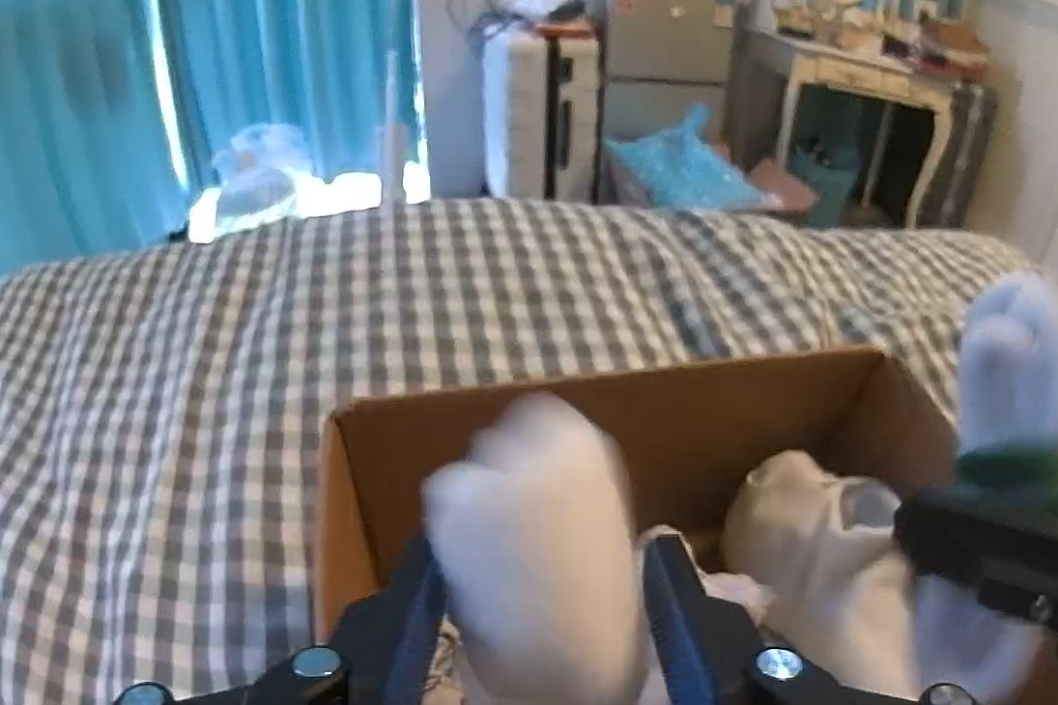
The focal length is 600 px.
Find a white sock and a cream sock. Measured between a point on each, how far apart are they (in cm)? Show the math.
White sock: at (540, 553), depth ~ 10.1 cm
Cream sock: at (806, 553), depth ~ 19.5 cm
Difference in the image plane ~ 10.0 cm
Depth difference = 19.5 - 10.1 = 9.4 cm
Straight-line distance = sqrt(difference in the image plane**2 + depth difference**2) = sqrt(10.0**2 + 9.4**2) = 13.7 cm
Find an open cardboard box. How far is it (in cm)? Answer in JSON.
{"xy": [352, 466], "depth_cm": 18.0}
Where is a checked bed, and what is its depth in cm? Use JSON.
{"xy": [62, 447], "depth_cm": 26.5}
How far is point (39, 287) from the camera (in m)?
0.348
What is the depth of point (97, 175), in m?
1.212
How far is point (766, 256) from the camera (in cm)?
41.7
